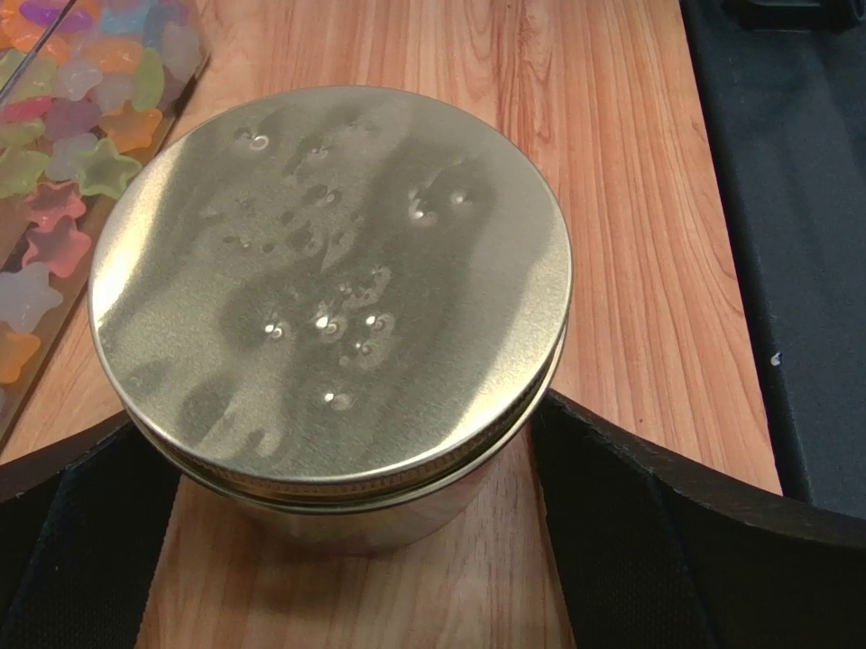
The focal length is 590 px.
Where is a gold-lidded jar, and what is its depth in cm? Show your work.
Location: (334, 264)
Opposite edges: (139, 175), (526, 418)
Apparent span = √((526 - 139)² + (418 - 175)²) = 457 px
Real span ≈ 7.8 cm
Depth = focal length · real span / apparent span = 590 · 7.8 / 457 = 10.1 cm
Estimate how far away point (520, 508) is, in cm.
14.2
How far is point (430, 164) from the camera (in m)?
0.101
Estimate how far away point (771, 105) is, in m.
0.196
